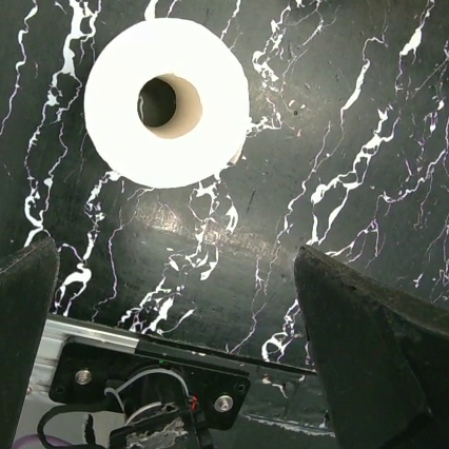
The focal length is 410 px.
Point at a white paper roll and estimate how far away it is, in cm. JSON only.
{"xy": [175, 51], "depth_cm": 24.9}
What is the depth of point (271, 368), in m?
0.440
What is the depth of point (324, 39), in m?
0.363
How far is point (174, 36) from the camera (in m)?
0.246
